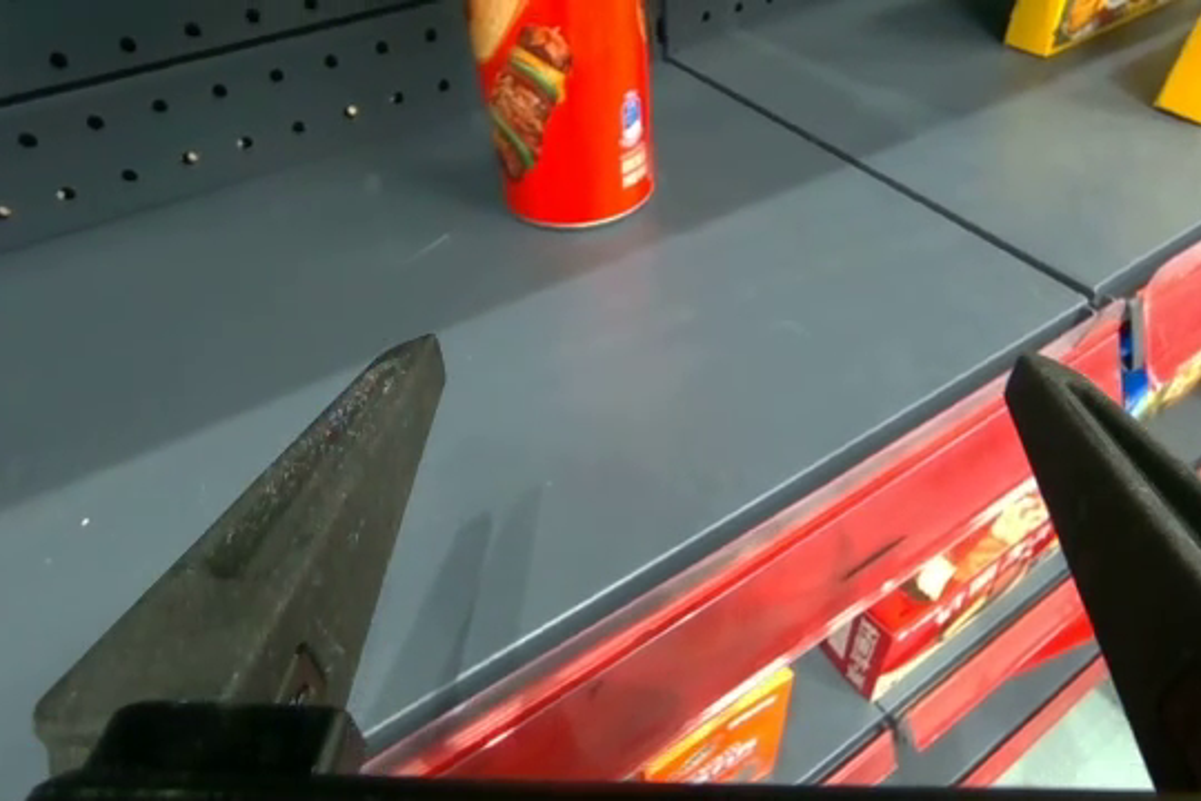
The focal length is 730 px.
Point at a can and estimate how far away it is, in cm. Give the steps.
Pixel: (561, 47)
Endpoints: (490, 115), (648, 108)
Size in pixels = sqrt((648 - 490)^2 + (115 - 108)^2) = 158 px
Physical size ≈ 6.7 cm
Depth = focal length * physical size / size in pixels = 730 * 6.7 / 158 = 31.0 cm
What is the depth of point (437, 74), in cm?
38.6
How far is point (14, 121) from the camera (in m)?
0.314
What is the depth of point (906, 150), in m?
0.352
